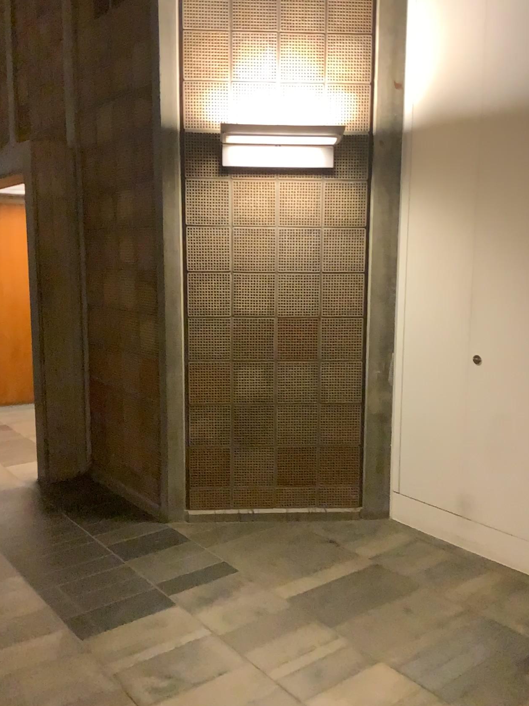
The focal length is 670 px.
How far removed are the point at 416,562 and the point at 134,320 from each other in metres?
2.15

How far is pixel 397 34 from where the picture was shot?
359cm

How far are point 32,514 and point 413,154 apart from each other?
3.00m

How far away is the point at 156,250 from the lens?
380cm

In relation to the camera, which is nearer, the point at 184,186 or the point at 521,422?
the point at 521,422

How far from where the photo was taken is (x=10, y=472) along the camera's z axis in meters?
4.82

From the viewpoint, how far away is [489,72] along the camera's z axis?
3.22 meters

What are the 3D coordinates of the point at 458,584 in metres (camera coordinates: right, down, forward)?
(0.91, 1.08, 3.16)

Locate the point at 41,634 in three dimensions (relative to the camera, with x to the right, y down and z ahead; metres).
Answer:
(-0.90, 1.13, 2.73)

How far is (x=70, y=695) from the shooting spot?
2362 millimetres

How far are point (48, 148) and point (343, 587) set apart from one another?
3294 mm

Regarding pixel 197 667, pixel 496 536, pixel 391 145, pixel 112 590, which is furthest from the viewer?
pixel 391 145

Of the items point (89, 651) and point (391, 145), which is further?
point (391, 145)

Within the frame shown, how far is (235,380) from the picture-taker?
387cm

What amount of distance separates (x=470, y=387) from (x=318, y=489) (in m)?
1.11

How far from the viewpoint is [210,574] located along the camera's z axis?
3.25 meters

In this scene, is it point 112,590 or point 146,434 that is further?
point 146,434

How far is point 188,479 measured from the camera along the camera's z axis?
3947 mm

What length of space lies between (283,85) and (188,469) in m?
2.21

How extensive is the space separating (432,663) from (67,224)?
3.42m

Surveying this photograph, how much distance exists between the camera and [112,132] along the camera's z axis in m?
4.21

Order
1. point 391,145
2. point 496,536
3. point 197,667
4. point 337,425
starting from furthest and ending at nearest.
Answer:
point 337,425 > point 391,145 > point 496,536 > point 197,667

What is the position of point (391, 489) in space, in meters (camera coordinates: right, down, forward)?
(0.74, 0.80, 3.95)
